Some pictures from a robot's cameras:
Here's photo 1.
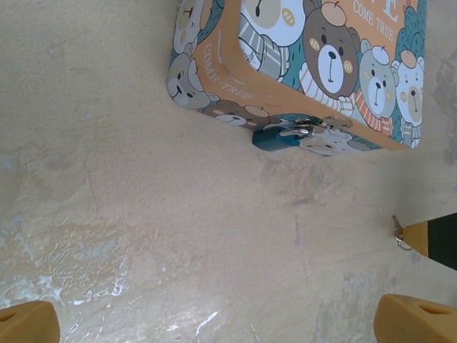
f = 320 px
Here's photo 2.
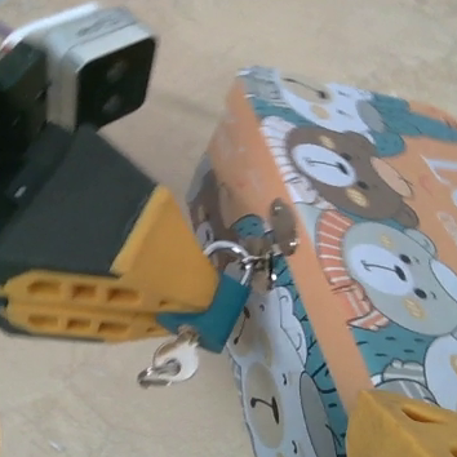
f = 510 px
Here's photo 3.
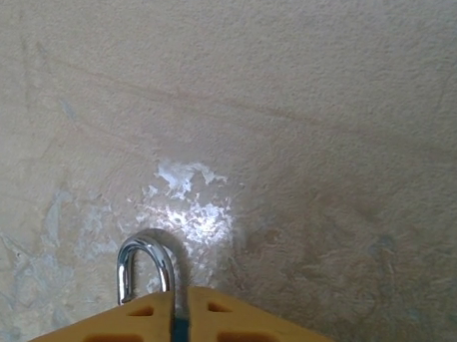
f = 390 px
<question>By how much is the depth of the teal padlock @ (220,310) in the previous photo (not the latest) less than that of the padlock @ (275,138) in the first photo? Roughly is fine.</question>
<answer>57 millimeters</answer>
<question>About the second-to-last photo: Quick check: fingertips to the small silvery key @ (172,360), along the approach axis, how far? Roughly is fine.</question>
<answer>~57 millimeters</answer>
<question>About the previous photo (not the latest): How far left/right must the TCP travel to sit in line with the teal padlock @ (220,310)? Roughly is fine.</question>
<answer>14 millimeters to the right</answer>
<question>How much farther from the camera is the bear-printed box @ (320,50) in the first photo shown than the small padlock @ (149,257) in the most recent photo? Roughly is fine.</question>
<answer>56 millimeters</answer>
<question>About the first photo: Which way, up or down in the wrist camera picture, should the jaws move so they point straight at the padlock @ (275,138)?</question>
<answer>up</answer>
